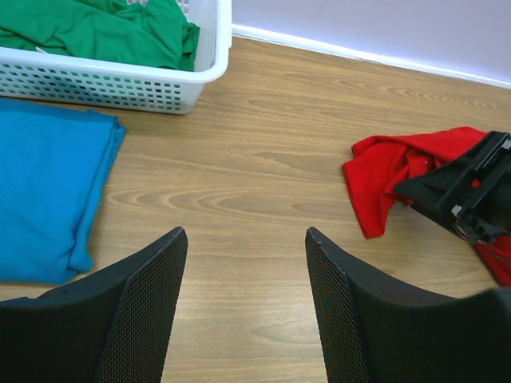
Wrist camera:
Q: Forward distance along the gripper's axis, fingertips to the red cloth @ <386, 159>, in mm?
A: Along the tool axis, the red cloth @ <386, 159> sits beyond the tool tip by 237 millimeters.
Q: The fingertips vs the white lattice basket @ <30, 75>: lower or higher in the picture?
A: The fingertips are lower in the picture.
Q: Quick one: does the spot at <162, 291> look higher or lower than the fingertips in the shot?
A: In the shot, the spot at <162, 291> appears lower than the fingertips.
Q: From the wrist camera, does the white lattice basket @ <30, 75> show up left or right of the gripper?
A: For alignment with the white lattice basket @ <30, 75>, the direction of travel is left.
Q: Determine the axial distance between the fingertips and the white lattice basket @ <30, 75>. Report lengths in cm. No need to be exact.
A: For the fingertips to be even with the white lattice basket @ <30, 75>, the arm must advance 22 centimeters.
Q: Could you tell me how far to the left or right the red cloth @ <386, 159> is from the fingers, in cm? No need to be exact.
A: The lateral move that lines the hand up with the red cloth @ <386, 159> is 19 centimeters right.
